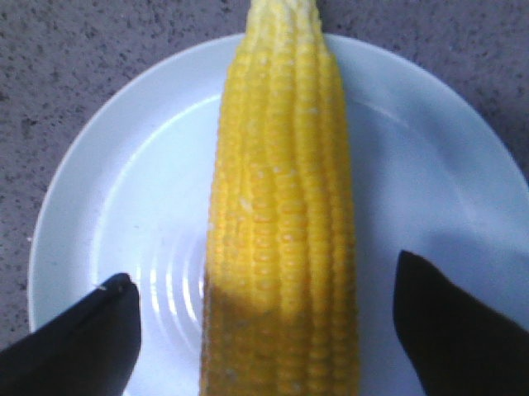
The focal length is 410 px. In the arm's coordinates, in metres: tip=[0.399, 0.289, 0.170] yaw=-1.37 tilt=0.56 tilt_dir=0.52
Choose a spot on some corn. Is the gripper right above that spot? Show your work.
Corn: pixel (279, 326)
Going straight down, the gripper lands at: (272, 299)
Gap right in the picture ~ 0.003 m
Gap up in the picture ~ -0.007 m
Picture right, in the arm's axes = (cos(yaw), sin(yaw)) = (cos(-1.37), sin(-1.37)) = (0.199, -0.980)
Picture up, in the arm's axes = (-sin(yaw), cos(yaw)) = (0.980, 0.199)
Move = gap right * picture right + gap up * picture up = 0.003 * (0.199, -0.980) + (-0.007) * (0.980, 0.199) = (-0.006, -0.004) m
New position = tip + move = (0.399, 0.289) + (-0.006, -0.004) = (0.393, 0.285) m
Length of the move = sqrt((-0.006)**2 + (-0.004)**2) = 0.007 m
Lined up (within 0.02 m)? 0.007 < 0.02, so yes
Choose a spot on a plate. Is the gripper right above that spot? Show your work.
Plate: pixel (441, 194)
Going straight down, the gripper lands at: (272, 299)
Gap right in the picture ~ 0.056 m
Gap up in the picture ~ 0.033 m
Picture right, in the arm's axes = (cos(yaw), sin(yaw)) = (cos(-1.37), sin(-1.37)) = (0.199, -0.980)
Picture up, in the arm's axes = (-sin(yaw), cos(yaw)) = (0.980, 0.199)
Move = gap right * picture right + gap up * picture up = 0.056 * (0.199, -0.980) + 0.033 * (0.980, 0.199) = (0.043, -0.048) m
New position = tip + move = (0.399, 0.289) + (0.043, -0.048) = (0.442, 0.241) m
Length of the move = sqrt(0.043**2 + (-0.048)**2) = 0.064 m
Lined up (within 0.02 m)? 0.064 >= 0.02, so no
